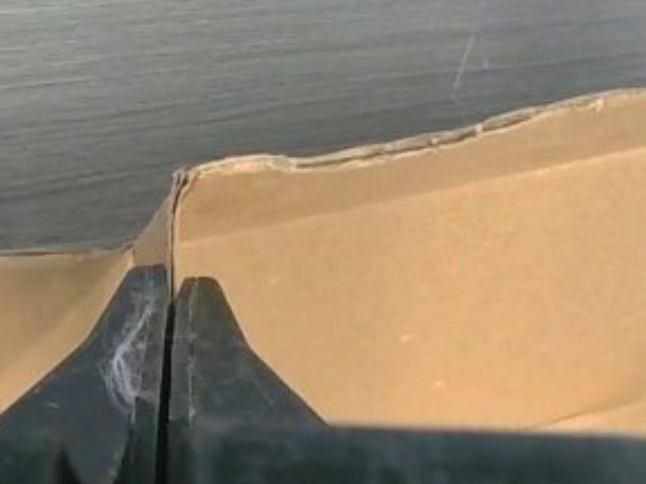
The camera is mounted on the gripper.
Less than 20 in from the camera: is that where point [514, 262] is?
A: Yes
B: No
A: Yes
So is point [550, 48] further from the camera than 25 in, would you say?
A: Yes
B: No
B: No
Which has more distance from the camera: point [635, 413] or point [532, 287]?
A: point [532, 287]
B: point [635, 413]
B: point [635, 413]
